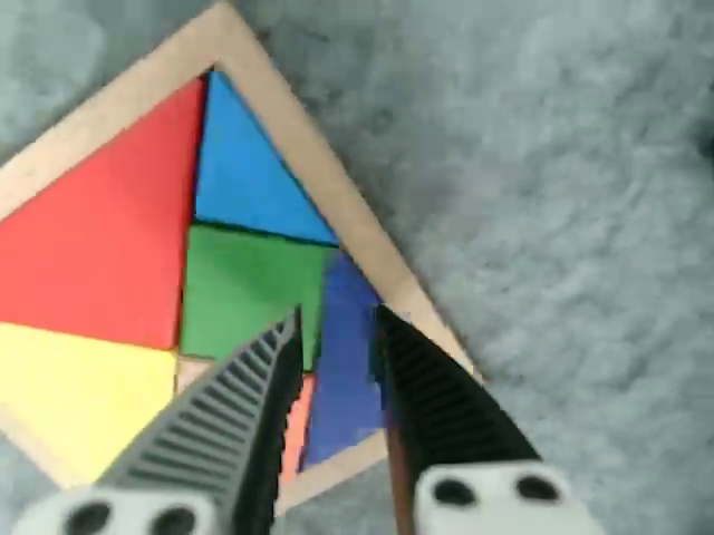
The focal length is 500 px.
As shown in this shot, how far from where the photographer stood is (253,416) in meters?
0.093

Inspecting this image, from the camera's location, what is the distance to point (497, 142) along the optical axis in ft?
0.391

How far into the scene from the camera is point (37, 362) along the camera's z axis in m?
0.139

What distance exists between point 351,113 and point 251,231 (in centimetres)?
3.9

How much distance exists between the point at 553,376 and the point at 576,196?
5.1 centimetres

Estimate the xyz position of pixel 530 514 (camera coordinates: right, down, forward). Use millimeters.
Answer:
(24, 33, 69)

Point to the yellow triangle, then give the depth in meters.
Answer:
(78,396), 0.143 meters

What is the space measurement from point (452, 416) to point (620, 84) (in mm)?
83

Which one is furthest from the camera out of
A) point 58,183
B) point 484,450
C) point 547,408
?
point 547,408

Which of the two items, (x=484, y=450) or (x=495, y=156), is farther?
(x=495, y=156)

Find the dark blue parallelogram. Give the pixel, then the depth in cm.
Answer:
(349, 372), 14.1 cm

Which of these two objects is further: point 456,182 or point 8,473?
point 8,473

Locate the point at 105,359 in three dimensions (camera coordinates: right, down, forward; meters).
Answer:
(-0.068, 0.024, 0.138)

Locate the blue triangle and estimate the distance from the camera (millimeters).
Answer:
(250, 177), 122 millimeters

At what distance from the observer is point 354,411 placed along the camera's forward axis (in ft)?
0.478

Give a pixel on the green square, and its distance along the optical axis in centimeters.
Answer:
[250,301], 13.3 centimeters

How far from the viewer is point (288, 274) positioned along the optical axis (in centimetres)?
13.0

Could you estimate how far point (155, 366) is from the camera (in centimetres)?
13.9

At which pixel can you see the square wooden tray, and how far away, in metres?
(285, 106), 0.115 metres

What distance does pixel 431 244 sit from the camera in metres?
0.128

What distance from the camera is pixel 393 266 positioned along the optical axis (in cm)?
12.9
